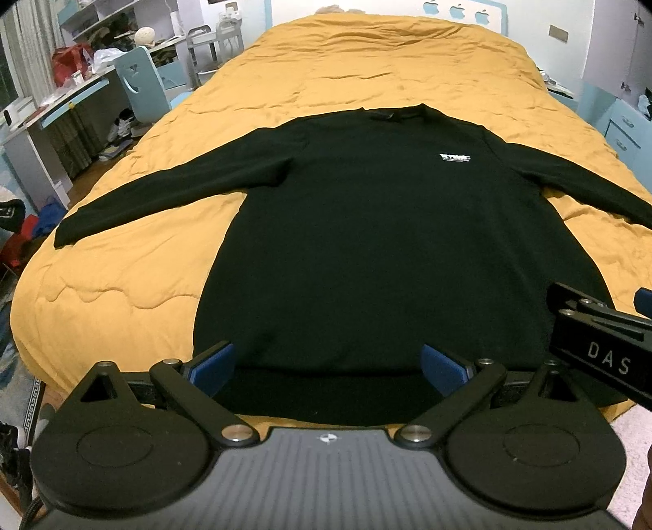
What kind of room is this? A bedroom
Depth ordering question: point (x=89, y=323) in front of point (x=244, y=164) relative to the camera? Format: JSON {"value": true}
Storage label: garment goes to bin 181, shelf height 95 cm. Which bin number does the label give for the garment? The label says the garment goes to bin 181.
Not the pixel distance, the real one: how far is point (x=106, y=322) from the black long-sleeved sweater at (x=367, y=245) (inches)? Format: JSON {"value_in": 16.3}
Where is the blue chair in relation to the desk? The blue chair is next to the desk, on the left side of the room.
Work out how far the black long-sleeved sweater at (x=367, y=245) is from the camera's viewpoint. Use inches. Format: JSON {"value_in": 17.2}
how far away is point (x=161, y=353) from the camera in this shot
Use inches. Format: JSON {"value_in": 13.4}
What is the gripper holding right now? Nothing, its jaws are open
